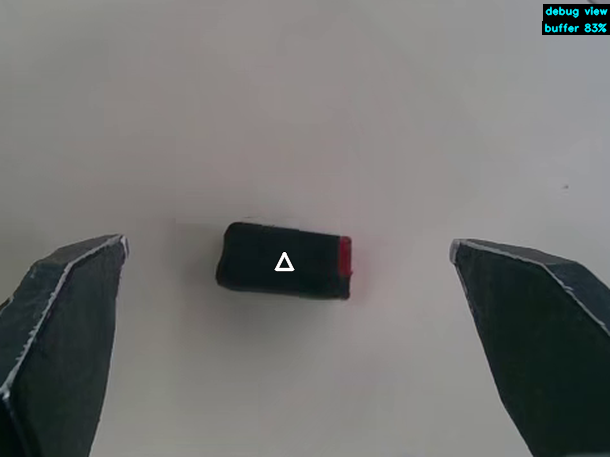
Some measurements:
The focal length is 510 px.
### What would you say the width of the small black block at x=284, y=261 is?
1.7 cm

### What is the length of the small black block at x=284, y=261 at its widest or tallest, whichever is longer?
3.2 cm

